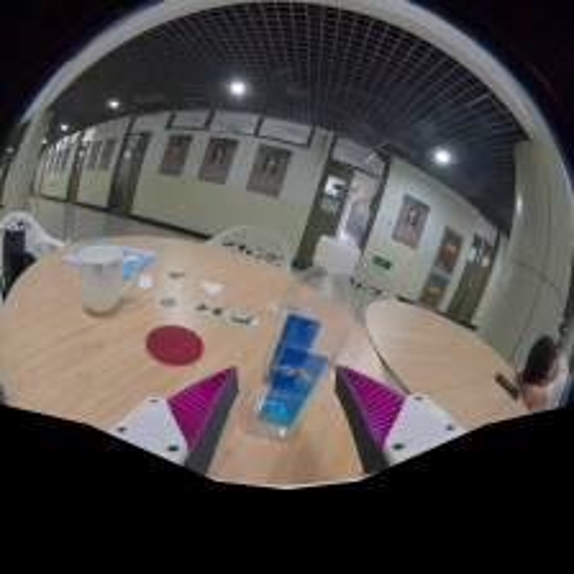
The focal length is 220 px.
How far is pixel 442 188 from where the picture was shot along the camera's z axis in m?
3.470
